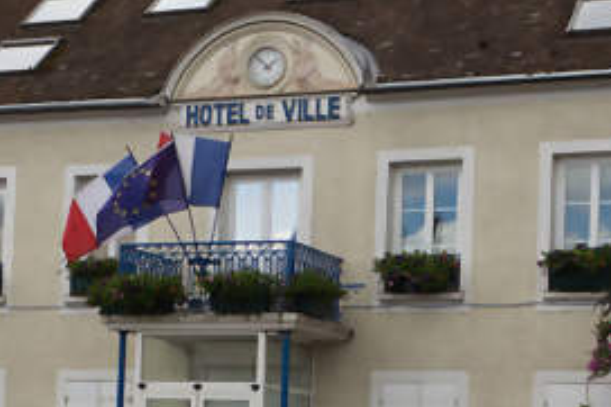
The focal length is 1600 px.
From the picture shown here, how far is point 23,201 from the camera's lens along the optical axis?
21.9 m

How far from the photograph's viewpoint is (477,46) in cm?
2033

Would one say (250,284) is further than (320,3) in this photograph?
No

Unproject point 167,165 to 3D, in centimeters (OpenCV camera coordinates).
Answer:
(-165, -46, 1917)

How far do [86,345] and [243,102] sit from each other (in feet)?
12.7

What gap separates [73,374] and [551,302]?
6.50 m

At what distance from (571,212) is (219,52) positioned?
16.6 ft

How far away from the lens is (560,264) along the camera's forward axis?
18896 mm

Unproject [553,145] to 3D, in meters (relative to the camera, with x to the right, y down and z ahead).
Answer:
(3.00, -0.70, 19.41)

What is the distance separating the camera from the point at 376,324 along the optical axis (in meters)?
19.9

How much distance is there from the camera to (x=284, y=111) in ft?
67.8

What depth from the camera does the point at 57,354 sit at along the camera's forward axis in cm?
2136

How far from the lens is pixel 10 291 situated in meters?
21.8

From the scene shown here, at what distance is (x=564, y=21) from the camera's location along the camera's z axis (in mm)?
20290

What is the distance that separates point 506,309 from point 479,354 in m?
0.64

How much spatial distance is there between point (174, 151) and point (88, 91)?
9.83 feet

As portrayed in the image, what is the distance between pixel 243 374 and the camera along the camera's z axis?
793 inches

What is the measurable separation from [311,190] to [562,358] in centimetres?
391

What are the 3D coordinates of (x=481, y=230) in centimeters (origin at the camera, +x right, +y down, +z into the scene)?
(216, 33, 1958)
